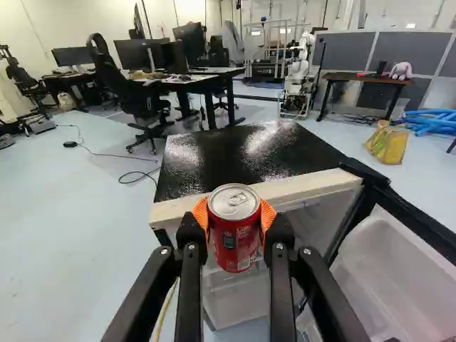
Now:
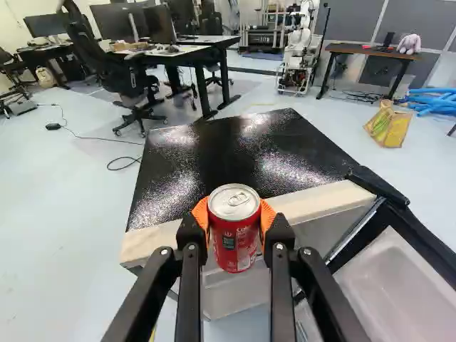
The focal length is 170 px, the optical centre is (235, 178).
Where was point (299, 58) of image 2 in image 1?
[299, 86]
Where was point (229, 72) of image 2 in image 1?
[235, 98]
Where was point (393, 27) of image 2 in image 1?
[385, 57]
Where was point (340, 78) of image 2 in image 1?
[339, 102]
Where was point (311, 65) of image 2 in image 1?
[310, 91]
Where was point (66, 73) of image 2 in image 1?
[85, 99]
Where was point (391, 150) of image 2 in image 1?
[391, 166]
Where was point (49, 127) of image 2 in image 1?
[66, 144]
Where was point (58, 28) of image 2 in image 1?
[82, 59]
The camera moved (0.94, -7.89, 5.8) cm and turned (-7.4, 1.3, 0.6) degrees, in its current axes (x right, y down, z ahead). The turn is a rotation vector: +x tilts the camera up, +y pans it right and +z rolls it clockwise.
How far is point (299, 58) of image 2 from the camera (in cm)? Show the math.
In image 1: (299, 86)
Lens distortion: small
Corrected for the turn = (299, 86) rotated by (7.4, -1.3, -0.6) degrees = (299, 56)
Shift in y = 56 - 58 = -2 px, too small to triangulate
Depth ≈ 238.3 cm
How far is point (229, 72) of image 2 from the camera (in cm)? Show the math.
In image 1: (235, 98)
Lens distortion: small
Corrected for the turn = (235, 98) rotated by (7.4, -1.3, -0.6) degrees = (230, 69)
Shift in y = 69 - 72 = -3 px, too small to triangulate
Depth ≈ 395.4 cm
